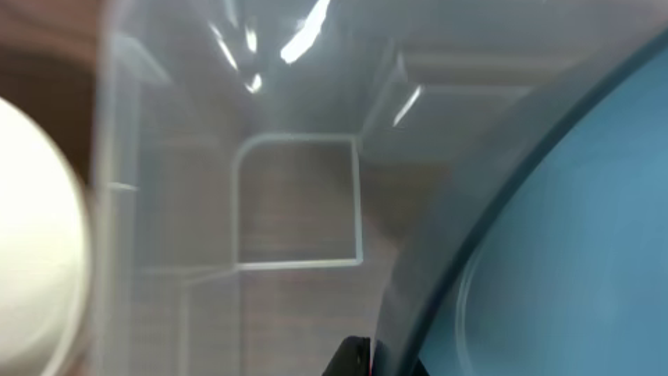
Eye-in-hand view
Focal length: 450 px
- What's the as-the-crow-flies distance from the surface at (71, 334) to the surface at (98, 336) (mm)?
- 88 mm
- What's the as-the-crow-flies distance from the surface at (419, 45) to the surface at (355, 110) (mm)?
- 62 mm
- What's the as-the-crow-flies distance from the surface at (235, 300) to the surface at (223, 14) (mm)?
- 150 mm
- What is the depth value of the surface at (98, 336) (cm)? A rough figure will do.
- 12 cm
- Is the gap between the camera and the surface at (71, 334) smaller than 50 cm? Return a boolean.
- true
